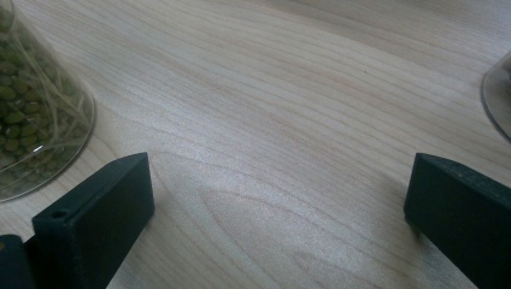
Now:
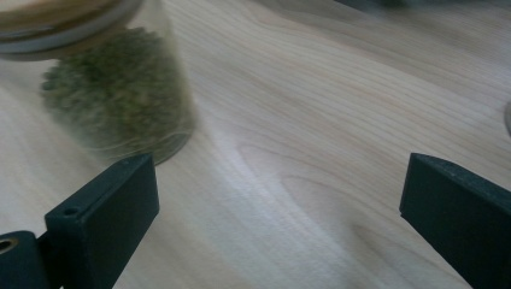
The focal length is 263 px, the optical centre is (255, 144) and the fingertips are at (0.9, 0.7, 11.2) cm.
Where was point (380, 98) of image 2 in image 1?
[333, 79]
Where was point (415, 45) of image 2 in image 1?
[375, 9]
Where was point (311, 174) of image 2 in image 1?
[242, 185]
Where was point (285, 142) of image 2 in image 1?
[209, 146]
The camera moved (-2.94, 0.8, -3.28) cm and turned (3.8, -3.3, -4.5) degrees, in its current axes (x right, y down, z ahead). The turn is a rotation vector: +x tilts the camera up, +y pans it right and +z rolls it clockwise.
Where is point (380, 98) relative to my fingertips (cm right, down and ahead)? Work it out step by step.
Match in image 1: (333, 79)
Lens distortion: small
With the camera's turn undone = (333, 79) rotated by (-3.8, 3.3, 4.5) degrees = (353, 103)
Disparity in x = 353 - 380 = -27 px
Pixels from centre = 353 - 255 = 98 px
Depth = (focal length × move right - pixels from centre × move ahead) / disparity = (263 × (-2.94) - 98 × (-3.28)) / (-27) = (-773.22 - (-321.44)) / (-27) = -451.78 / (-27) = 16.7 cm
Right of the camera = (x - centre x) × depth / focal length = (380 - 255) × 16.7 / 263 = 7.9 cm
Down from the camera = (y - centre y) × depth / focal length = (98 - 144) × 16.7 / 263 = -2.9 cm
From the fingertips = (right, down, depth) - fingertips = (7.9, -2.9, 16.7) - (0.9, 0.7, 11.2) = (7.0, -3.6, 5.5) cm
Would closing now pinch that exact spot? no
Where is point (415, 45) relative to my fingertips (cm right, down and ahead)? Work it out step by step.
Match in image 1: (375, 9)
Lens distortion: small
With the camera's turn undone = (375, 9) rotated by (-3.8, 3.3, 4.5) degrees = (399, 37)
Disparity in x = 399 - 415 = -16 px
Pixels from centre = 399 - 255 = 144 px
Depth = (focal length × move right - pixels from centre × move ahead) / disparity = (263 × (-2.94) - 144 × (-3.28)) / (-16) = (-773.22 - (-472.32)) / (-16) = -300.9 / (-16) = 18.8 cm
Right of the camera ≈ 11.6 cm
Down from the camera ≈ -7.2 cm
From the fingertips = (right, down, depth) - fingertips = (11.6, -7.2, 18.8) - (0.9, 0.7, 11.2) = (10.7, -7.9, 7.6) cm
Would closing now pinch that exact spot? no
